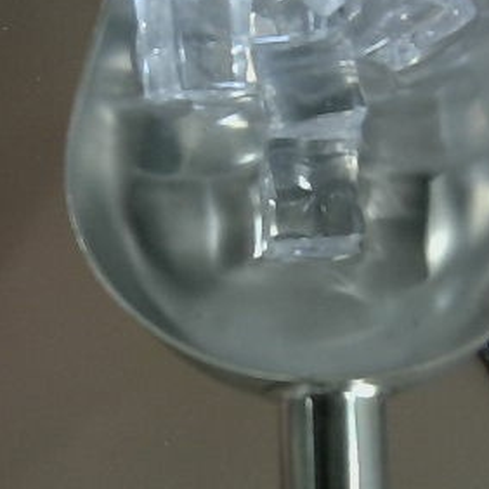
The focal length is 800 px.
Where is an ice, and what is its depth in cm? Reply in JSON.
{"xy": [198, 37], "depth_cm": 17.5}
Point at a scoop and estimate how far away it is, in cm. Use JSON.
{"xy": [472, 151], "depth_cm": 16.8}
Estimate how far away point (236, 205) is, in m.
0.16
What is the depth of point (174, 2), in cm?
17.7
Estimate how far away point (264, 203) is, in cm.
16.1
